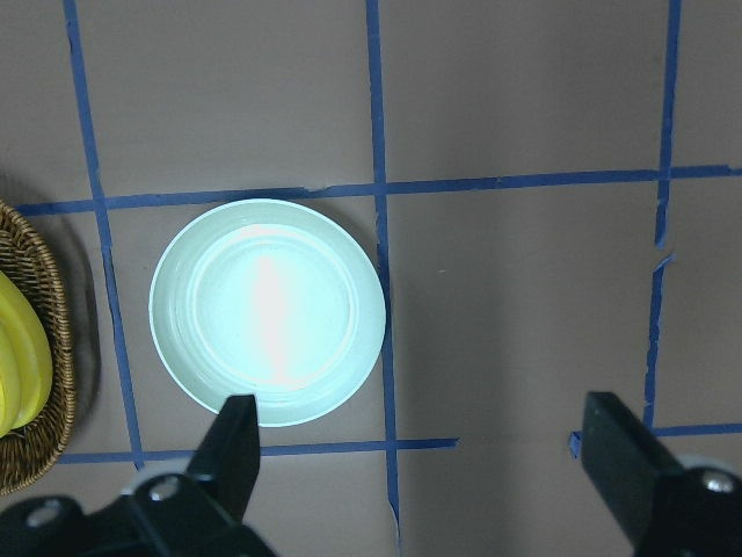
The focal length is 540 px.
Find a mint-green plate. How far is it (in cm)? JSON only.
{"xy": [267, 312], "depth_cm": 47.3}
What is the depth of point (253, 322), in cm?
47.5
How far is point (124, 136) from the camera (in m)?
0.448
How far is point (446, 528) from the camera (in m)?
0.527
